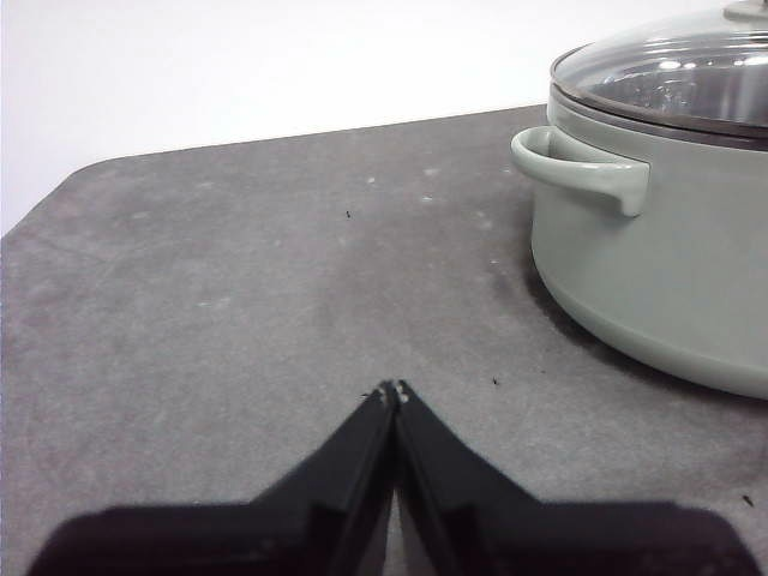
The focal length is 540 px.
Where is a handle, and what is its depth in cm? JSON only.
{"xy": [561, 171], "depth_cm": 24.5}
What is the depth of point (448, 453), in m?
0.09
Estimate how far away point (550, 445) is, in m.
0.27
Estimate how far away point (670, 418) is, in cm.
27.6
